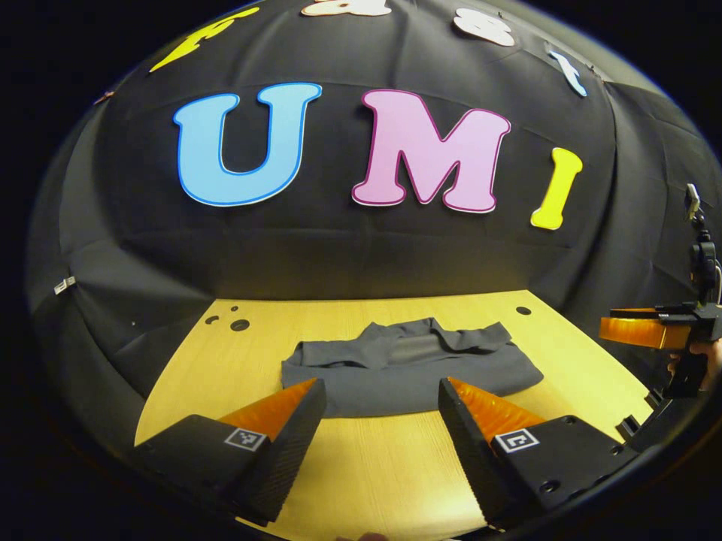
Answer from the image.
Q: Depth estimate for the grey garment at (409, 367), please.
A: About 432 mm.
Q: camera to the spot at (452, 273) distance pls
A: About 634 mm.
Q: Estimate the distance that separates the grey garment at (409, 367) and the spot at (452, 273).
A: About 333 mm.
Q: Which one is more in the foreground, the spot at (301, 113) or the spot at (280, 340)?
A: The spot at (301, 113).
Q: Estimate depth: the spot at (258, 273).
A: About 597 mm.
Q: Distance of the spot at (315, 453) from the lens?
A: About 250 mm.
